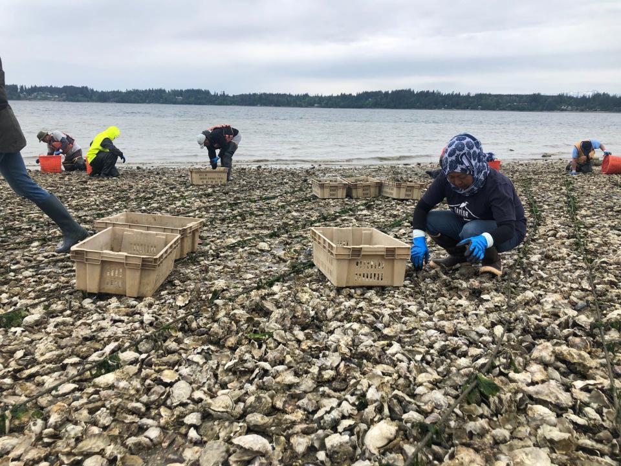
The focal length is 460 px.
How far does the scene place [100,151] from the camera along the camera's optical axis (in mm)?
14695

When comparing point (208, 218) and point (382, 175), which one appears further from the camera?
point (382, 175)

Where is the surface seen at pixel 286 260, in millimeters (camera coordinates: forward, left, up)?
(6391, 325, -379)

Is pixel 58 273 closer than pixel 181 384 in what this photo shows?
No

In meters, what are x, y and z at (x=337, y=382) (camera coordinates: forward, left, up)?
(3.39, -0.20, -1.09)

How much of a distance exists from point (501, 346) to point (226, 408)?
2.34 metres

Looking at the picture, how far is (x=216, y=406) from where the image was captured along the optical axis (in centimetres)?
309

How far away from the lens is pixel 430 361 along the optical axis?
3654 mm

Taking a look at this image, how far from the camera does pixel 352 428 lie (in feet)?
9.42

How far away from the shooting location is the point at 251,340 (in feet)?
13.0

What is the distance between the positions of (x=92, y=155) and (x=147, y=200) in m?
4.86

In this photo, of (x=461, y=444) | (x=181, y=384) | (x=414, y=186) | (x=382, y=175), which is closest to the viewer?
(x=461, y=444)

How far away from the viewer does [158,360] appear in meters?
3.65

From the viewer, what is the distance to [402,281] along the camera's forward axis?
17.1ft

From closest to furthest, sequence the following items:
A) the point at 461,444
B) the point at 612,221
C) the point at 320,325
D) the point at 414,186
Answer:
the point at 461,444 < the point at 320,325 < the point at 612,221 < the point at 414,186

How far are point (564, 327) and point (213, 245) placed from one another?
476cm

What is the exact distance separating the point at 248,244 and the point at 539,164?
2035 cm

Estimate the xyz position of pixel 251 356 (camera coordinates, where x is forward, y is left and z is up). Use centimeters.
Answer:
(371, 47, -99)

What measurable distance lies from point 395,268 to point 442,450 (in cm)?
261

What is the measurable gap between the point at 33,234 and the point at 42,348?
4.44 m

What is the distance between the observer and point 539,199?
1182 cm

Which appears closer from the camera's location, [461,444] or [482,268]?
[461,444]

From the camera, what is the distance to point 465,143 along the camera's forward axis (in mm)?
4840
